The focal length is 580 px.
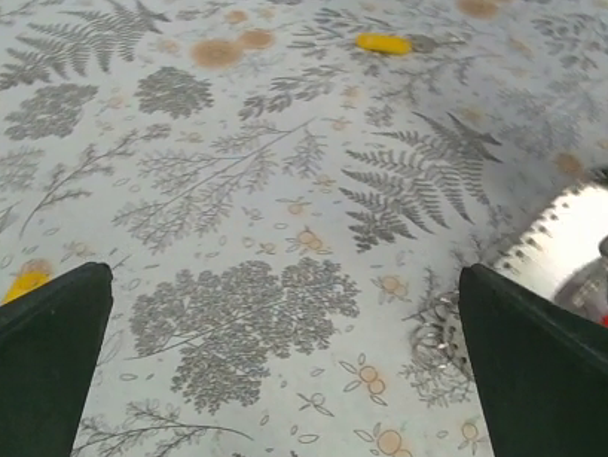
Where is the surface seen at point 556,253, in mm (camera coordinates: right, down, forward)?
(135, 13, 310)

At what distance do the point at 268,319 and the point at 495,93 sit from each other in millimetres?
278

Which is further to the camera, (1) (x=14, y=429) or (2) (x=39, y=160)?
(2) (x=39, y=160)

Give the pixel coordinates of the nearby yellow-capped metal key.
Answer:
(27,280)

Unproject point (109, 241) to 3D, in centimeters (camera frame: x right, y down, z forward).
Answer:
(-11.9, 0.8, 35.3)

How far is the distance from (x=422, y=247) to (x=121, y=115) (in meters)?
0.236

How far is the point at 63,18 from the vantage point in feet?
1.602

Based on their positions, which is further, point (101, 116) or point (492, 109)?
point (492, 109)

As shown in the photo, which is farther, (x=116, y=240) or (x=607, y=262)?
(x=116, y=240)

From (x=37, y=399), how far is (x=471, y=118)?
0.403 meters

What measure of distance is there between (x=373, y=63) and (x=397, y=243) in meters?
0.186

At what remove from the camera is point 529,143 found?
436 millimetres

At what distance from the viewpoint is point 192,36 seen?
19.13 inches

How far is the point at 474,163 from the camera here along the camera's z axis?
419 mm

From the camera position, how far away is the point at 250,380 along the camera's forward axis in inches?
12.08

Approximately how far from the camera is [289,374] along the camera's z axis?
1.020ft

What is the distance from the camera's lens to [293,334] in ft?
1.067

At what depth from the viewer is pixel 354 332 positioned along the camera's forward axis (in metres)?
0.329
